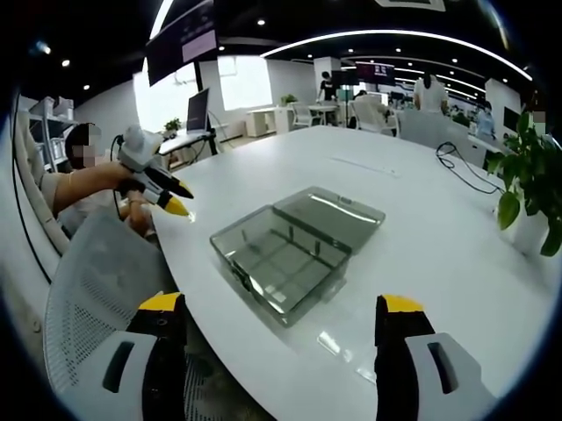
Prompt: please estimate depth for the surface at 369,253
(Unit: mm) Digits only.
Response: 255

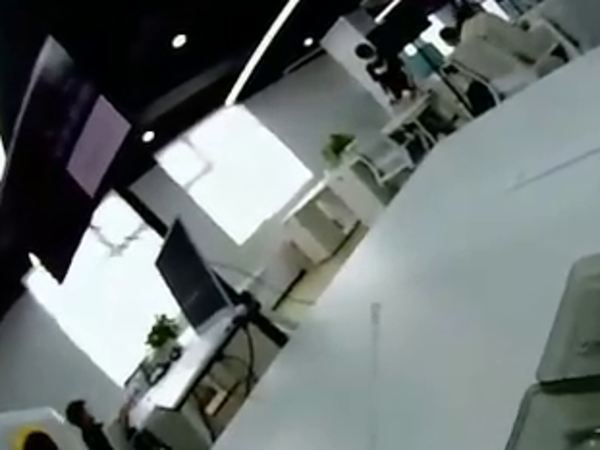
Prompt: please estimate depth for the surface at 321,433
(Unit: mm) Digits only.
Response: 411

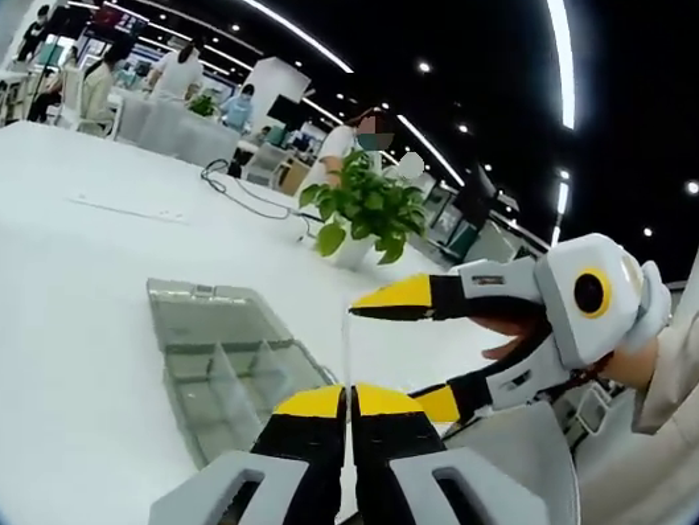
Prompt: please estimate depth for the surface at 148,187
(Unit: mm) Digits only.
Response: 554

